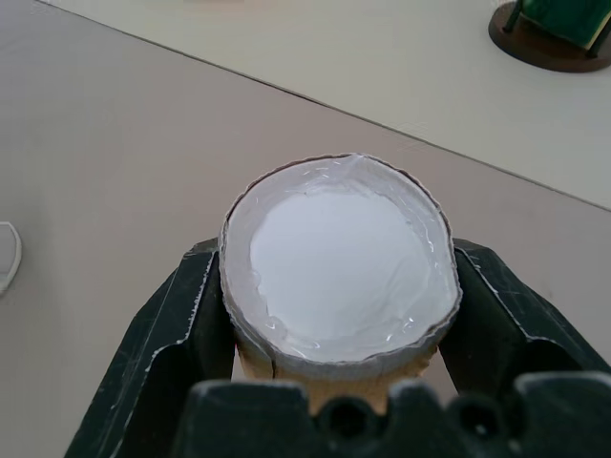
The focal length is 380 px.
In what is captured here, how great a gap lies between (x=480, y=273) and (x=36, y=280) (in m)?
0.18

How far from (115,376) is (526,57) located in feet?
1.25

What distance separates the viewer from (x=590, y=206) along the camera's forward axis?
0.701ft

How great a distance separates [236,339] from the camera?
78 millimetres

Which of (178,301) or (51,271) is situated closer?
(178,301)

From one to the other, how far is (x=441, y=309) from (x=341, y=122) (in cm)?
20.4

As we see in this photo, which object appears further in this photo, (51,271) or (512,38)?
(512,38)

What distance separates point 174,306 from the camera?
66 millimetres

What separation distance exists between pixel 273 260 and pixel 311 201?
0.73 inches

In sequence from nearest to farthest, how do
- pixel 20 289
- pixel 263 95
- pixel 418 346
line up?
pixel 418 346, pixel 20 289, pixel 263 95

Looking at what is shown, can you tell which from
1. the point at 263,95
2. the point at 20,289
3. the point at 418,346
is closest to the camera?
the point at 418,346

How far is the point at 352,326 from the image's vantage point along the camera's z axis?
69mm

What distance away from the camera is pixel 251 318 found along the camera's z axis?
0.07 m

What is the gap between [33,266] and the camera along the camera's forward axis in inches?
6.92

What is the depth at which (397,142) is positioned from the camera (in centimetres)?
24.3

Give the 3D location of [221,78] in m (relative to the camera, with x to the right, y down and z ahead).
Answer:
(-0.060, -0.114, 0.283)

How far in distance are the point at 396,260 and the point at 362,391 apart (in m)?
0.03

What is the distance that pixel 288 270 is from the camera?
0.08m

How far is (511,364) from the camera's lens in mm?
62

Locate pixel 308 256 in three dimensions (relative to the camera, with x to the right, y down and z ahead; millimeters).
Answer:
(2, 6, 79)

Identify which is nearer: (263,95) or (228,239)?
(228,239)

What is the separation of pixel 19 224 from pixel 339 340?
7.70 inches

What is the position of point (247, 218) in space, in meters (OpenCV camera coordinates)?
(-0.012, -0.002, 0.084)
